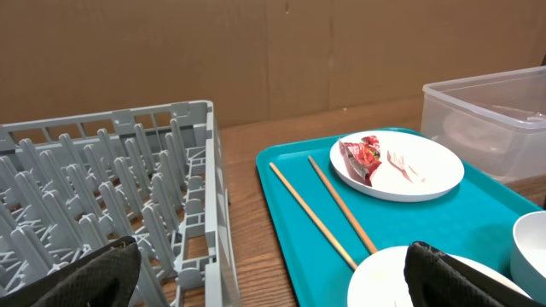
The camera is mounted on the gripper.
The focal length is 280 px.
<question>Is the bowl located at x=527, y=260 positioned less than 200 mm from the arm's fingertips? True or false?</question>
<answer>False.</answer>
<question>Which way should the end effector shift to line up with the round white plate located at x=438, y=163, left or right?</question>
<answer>The round white plate located at x=438, y=163? right.</answer>
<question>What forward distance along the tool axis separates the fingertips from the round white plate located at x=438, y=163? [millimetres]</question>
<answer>291 mm or so.</answer>
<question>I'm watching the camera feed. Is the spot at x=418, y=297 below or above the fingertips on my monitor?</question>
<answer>In the picture, the spot at x=418, y=297 is below the fingertips.</answer>
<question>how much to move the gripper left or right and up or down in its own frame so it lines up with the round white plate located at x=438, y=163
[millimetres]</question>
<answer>The gripper should go 245 mm to the right and 120 mm down.</answer>
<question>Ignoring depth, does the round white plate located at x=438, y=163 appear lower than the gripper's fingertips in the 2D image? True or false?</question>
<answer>False.</answer>
